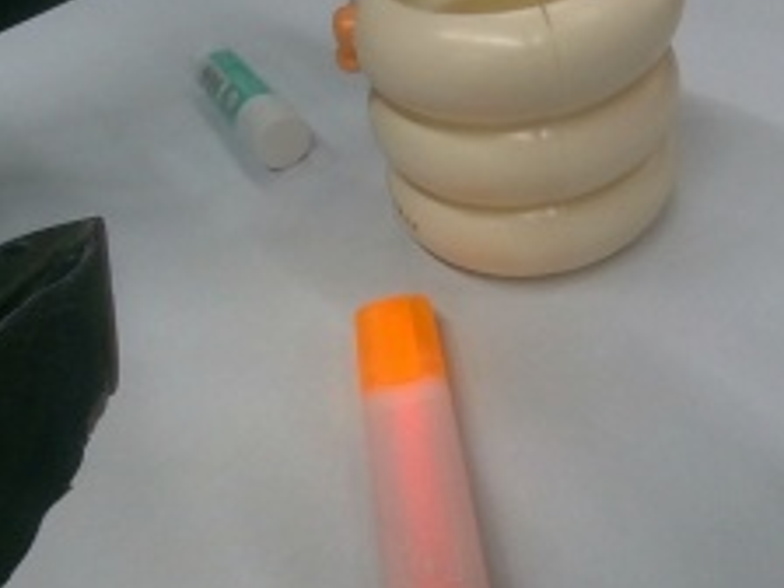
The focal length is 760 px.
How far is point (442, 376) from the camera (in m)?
0.225
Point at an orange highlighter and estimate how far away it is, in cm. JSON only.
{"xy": [435, 582], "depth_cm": 17.9}
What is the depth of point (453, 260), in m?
0.260
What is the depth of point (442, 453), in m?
0.205
